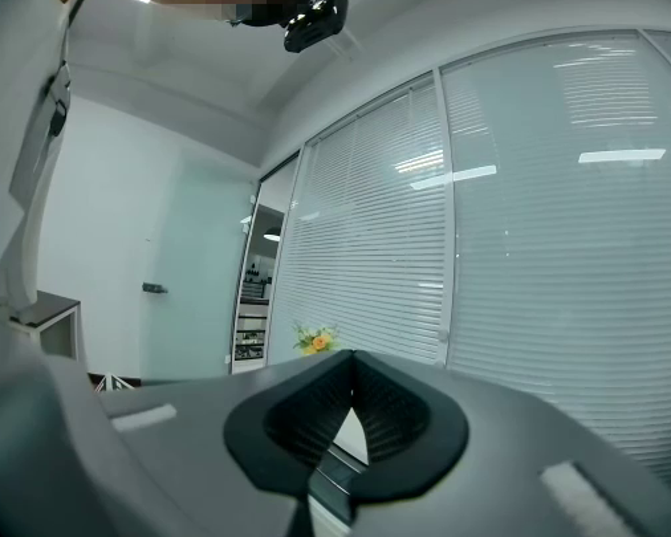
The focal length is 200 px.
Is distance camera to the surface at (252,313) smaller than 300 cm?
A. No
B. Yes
B
